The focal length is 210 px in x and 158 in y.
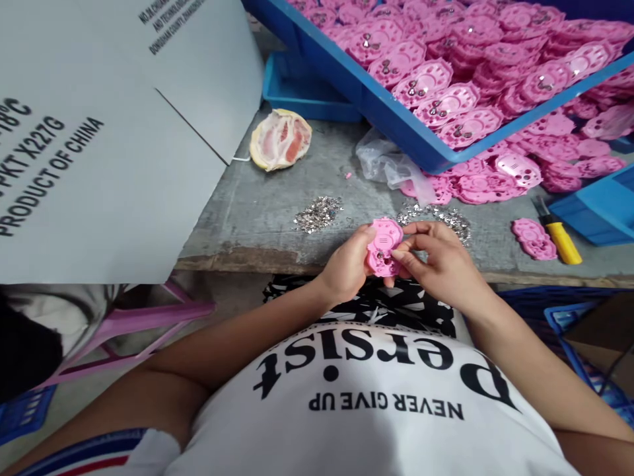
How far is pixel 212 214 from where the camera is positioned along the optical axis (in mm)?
385

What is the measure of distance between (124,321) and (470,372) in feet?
2.909

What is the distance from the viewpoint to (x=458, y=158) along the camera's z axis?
0.264m

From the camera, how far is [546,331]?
1.721 feet

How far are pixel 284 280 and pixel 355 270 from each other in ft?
0.866

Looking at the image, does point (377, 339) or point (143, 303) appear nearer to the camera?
point (377, 339)

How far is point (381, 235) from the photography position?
10.16 inches

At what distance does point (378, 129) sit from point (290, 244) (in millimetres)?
310

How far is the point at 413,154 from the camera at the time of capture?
343 millimetres

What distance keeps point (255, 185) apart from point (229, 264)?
0.615 ft

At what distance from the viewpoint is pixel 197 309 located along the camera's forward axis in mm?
950

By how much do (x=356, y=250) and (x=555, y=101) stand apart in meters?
0.390

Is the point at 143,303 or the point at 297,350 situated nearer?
the point at 297,350

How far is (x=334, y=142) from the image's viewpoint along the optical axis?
0.420m

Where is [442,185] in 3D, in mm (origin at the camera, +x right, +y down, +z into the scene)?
(228, -127, 350)

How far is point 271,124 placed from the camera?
0.385 m

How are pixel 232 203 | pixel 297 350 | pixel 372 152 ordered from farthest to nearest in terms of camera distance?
pixel 232 203, pixel 372 152, pixel 297 350

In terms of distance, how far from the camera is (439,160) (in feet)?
1.045

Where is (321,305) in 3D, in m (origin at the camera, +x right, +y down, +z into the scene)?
(0.006, 0.096, 0.225)

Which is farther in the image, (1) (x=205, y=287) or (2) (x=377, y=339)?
(1) (x=205, y=287)

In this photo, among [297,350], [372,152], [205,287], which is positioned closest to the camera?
[297,350]

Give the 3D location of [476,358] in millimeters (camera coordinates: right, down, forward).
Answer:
(144, 144, 170)

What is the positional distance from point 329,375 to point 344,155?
432 millimetres
